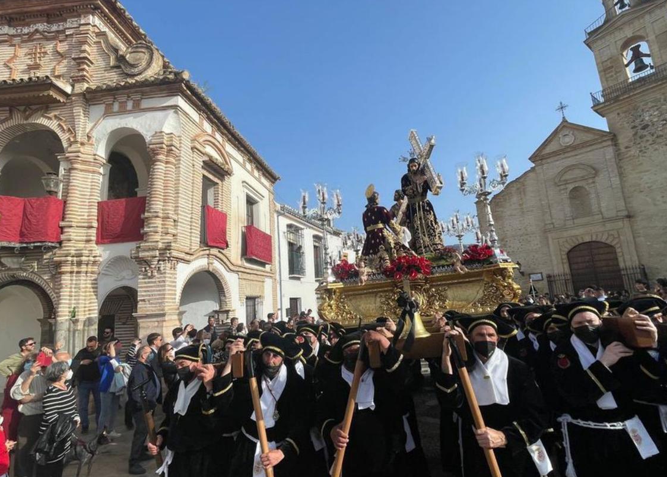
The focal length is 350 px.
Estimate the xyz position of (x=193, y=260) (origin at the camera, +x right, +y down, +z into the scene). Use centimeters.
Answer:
(-499, 79, 1245)

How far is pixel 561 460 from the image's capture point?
3.01 meters

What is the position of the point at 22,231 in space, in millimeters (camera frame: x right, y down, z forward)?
(-9941, -222, 11141)

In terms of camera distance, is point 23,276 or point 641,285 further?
point 23,276

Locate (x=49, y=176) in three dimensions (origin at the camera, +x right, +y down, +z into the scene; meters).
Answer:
(-9.13, -1.99, 11.17)

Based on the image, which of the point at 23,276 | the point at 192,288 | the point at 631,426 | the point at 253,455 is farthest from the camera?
the point at 192,288

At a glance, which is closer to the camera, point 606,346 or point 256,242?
point 606,346

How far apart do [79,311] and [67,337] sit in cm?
81

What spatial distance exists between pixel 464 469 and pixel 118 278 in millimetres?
12142

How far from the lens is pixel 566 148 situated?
21.6 metres

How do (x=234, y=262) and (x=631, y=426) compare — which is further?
(x=234, y=262)

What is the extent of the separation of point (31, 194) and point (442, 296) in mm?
16818

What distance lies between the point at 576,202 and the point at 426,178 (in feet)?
61.8

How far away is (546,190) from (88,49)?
969 inches

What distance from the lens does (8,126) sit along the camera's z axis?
39.8 ft

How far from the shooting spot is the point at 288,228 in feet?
74.3

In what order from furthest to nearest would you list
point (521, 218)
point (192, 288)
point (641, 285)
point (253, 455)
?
point (521, 218), point (192, 288), point (641, 285), point (253, 455)

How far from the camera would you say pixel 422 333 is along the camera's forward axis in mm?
3243

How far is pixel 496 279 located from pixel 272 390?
434 centimetres

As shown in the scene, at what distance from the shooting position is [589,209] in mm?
20732

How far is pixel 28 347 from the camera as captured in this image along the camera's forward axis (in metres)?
5.50

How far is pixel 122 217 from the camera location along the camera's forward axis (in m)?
11.8

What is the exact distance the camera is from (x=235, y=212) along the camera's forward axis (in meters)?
15.9
